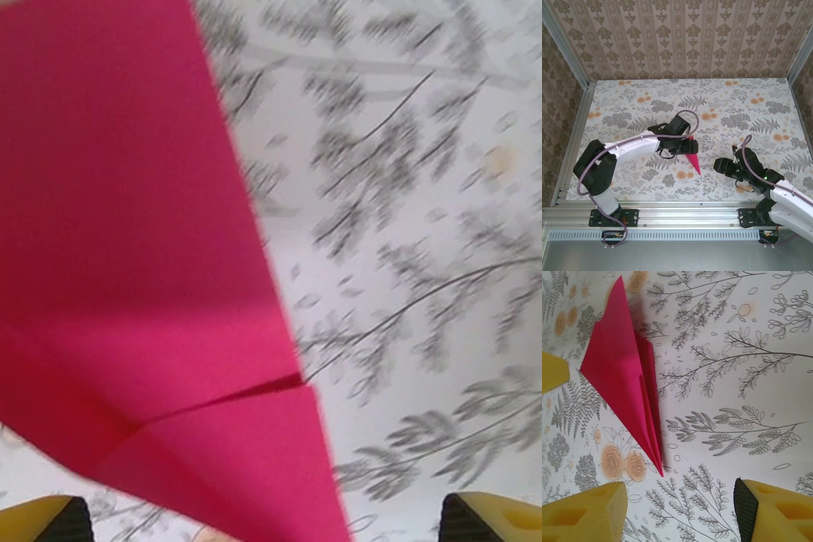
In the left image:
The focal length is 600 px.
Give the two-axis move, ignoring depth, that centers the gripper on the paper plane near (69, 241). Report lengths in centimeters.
Left by 4.6 centimetres, then up by 2.4 centimetres.
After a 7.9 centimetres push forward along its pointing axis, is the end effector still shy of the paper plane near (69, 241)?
No.
